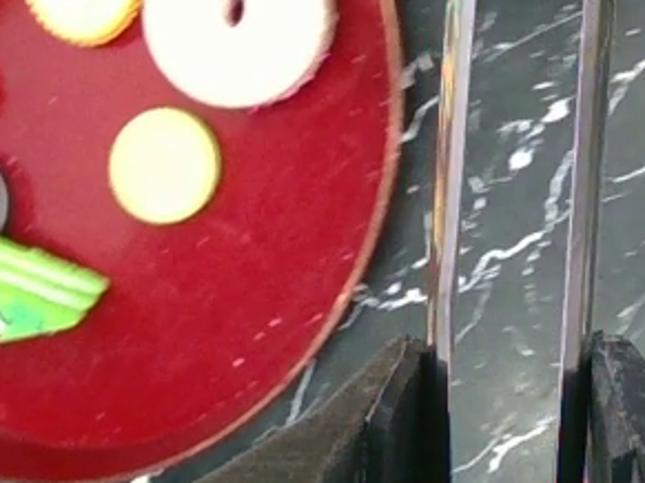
Along the camera's viewing axis, the spot at column 256, row 49 is 360 mm out.
Along the camera's viewing axis, the spot at column 508, row 417 is 357 mm out.
Along the camera's viewing axis, the spot at column 56, row 304 is 401 mm out.
Along the camera's viewing axis, the spot at column 637, row 65 is 333 mm out.
